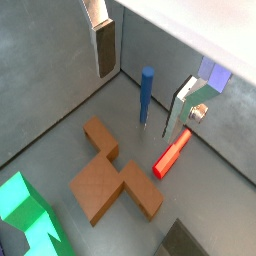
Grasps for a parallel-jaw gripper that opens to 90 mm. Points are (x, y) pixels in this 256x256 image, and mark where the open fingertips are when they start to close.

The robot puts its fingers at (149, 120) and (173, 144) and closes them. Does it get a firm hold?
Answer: No

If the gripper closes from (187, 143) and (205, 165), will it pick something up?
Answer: No

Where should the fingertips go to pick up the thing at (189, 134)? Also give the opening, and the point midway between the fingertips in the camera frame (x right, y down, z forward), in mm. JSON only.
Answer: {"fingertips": [[164, 145], [182, 164]], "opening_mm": 44, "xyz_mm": [94, 37, 308]}

